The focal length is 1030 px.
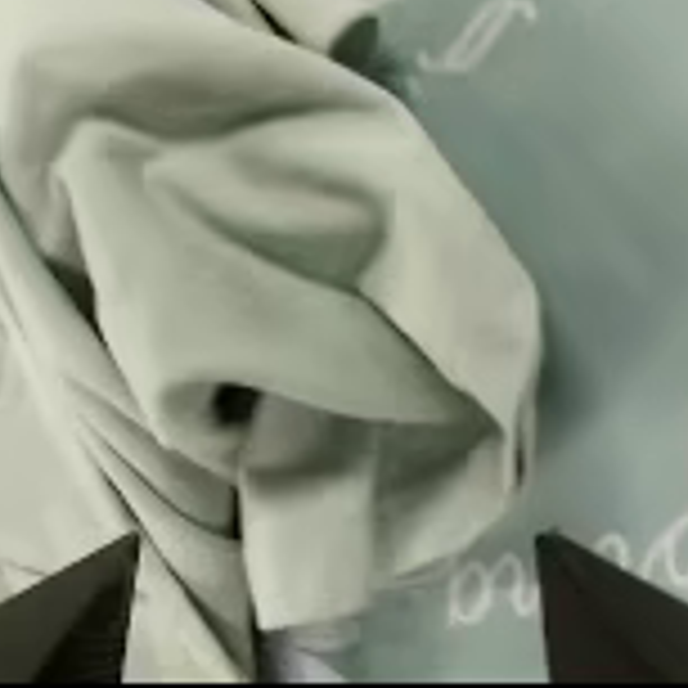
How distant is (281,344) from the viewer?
22.8 centimetres

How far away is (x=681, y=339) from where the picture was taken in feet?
0.720

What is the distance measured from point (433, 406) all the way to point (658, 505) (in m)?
0.054

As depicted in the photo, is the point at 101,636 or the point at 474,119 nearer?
the point at 101,636

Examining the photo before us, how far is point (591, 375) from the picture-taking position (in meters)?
0.235

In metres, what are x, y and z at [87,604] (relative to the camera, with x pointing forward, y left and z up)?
(0.161, 0.040, -0.041)

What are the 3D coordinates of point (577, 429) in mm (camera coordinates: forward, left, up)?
(240, -54, -20)

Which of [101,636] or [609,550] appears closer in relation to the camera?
[101,636]

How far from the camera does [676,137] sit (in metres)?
0.213

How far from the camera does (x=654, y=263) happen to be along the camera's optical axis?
22.1 centimetres

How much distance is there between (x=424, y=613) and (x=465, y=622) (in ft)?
0.042

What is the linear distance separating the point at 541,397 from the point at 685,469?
0.122 feet

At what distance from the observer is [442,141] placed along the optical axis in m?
0.252

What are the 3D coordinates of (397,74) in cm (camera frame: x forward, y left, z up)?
(25.7, -1.3, 6.7)

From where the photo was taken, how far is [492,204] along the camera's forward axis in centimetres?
24.6

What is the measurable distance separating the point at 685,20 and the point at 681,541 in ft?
0.360

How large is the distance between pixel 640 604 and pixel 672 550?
76mm

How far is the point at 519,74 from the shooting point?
0.234m

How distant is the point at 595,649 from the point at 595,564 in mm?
17

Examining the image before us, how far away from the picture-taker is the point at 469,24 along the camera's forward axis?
0.789 feet

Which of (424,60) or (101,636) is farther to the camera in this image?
(424,60)
